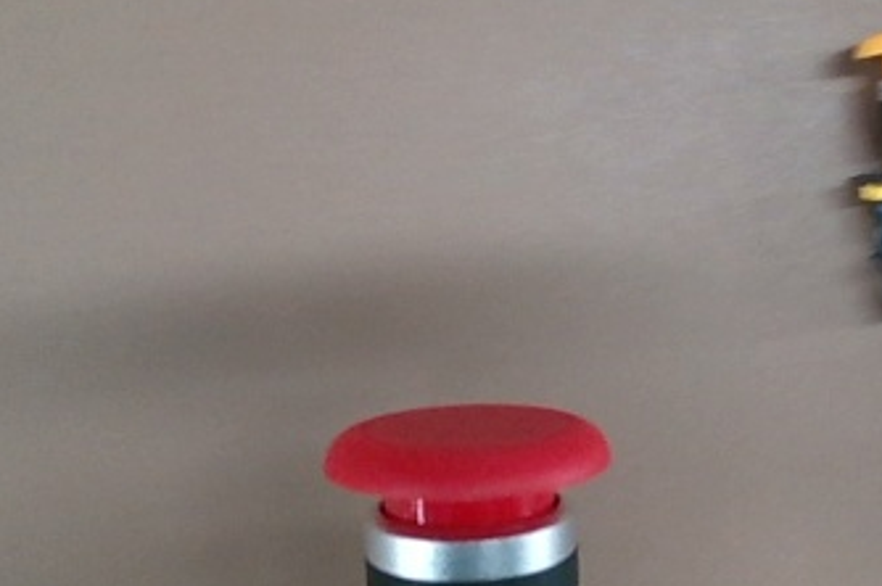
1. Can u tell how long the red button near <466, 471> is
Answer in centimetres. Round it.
4 centimetres
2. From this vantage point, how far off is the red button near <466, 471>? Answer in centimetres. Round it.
13 centimetres
